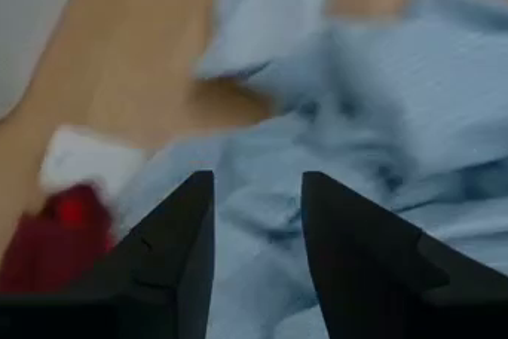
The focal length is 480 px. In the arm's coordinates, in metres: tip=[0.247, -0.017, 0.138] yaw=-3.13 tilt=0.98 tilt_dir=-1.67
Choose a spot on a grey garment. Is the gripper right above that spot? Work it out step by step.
Grey garment: pixel (465, 113)
Where the gripper would land: (191, 324)
Gap right in the picture ≈ 0.105 m
Gap up in the picture ≈ 0.070 m
Picture right, in the arm's axes = (cos(yaw), sin(yaw)) = (cos(-3.13), sin(-3.13)) = (-1.000, -0.012)
Picture up, in the arm's axes = (-sin(yaw), cos(yaw)) = (0.012, -1.000)
Move = gap right × picture right + gap up × picture up = 0.105 × (-1.000, -0.012) + 0.070 × (0.012, -1.000) = (-0.104, -0.071) m
Target = tip + move = (0.247, -0.017) + (-0.104, -0.071) = (0.143, -0.088) m
Length of the move = √((-0.104)² + (-0.071)²) = 0.126 m
Lined up (within 0.02 m)? 0.126 ≥ 0.02, so no
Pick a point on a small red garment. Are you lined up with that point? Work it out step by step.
Small red garment: pixel (61, 240)
Where the gripper would land: (191, 324)
Gap right in the picture ≈ -0.059 m
Gap up in the picture ≈ 0.025 m
Picture right, in the arm's axes = (cos(yaw), sin(yaw)) = (cos(-3.13), sin(-3.13)) = (-1.000, -0.012)
Picture up, in the arm's axes = (-sin(yaw), cos(yaw)) = (0.012, -1.000)
Move = gap right × picture right + gap up × picture up = -0.059 × (-1.000, -0.012) + 0.025 × (0.012, -1.000) = (0.059, -0.024) m
Target = tip + move = (0.247, -0.017) + (0.059, -0.024) = (0.306, -0.041) m
Length of the move = √(0.059² + (-0.024)²) = 0.064 m
Lined up (within 0.02 m)? 0.064 ≥ 0.02, so no
